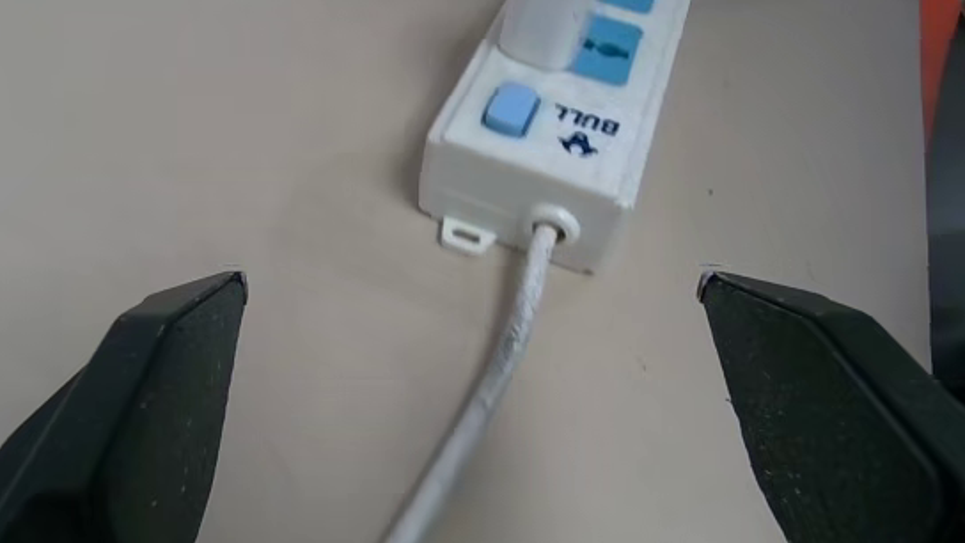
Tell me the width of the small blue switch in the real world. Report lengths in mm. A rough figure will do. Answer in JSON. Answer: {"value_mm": 11}
